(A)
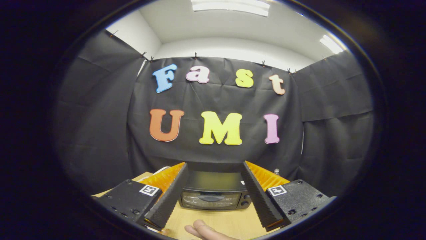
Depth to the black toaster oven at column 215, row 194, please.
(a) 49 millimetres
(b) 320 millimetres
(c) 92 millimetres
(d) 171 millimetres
(b) 320 millimetres

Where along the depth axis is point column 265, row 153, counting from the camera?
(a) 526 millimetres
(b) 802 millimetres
(b) 802 millimetres

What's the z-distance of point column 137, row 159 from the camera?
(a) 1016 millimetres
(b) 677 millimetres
(b) 677 millimetres

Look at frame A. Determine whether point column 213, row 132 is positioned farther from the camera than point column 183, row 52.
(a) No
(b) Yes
(a) No

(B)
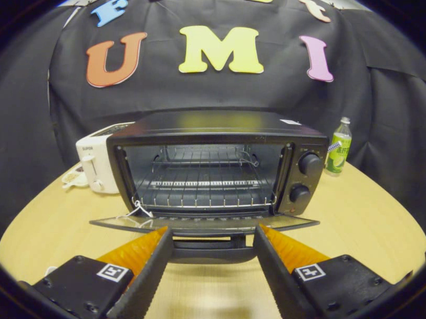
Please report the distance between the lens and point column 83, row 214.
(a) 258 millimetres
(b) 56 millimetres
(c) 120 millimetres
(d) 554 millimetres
(a) 258 millimetres

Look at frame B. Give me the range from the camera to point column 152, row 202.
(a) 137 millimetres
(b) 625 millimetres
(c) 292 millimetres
(c) 292 millimetres

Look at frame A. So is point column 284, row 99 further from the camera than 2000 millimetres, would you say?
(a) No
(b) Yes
(a) No

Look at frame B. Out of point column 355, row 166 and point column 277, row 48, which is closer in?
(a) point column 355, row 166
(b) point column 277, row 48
(b) point column 277, row 48

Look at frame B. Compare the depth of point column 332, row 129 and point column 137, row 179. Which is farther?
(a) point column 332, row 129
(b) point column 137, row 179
(a) point column 332, row 129

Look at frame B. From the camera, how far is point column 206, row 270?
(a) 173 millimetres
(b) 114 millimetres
(a) 173 millimetres

